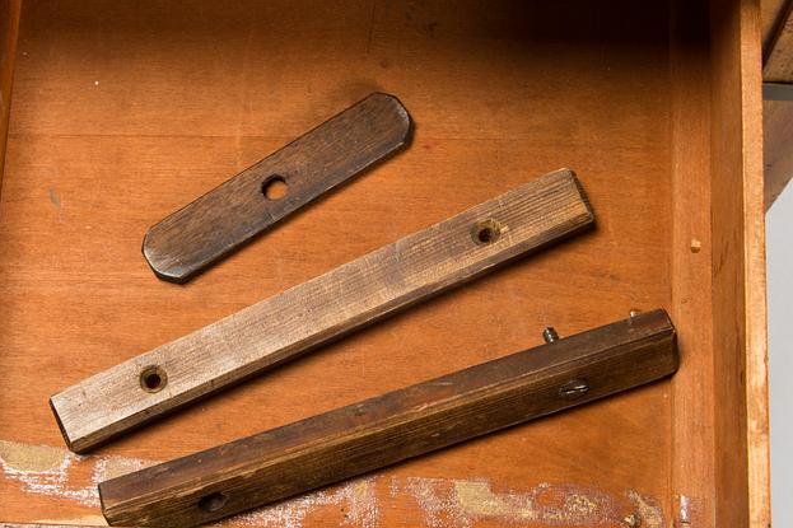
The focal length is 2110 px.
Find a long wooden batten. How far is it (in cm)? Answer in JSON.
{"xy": [395, 428], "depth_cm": 69.5}
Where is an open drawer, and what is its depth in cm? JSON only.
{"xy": [205, 103], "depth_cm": 76.2}
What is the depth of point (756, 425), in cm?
65.5
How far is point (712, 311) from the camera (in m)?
0.71
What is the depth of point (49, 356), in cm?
74.0
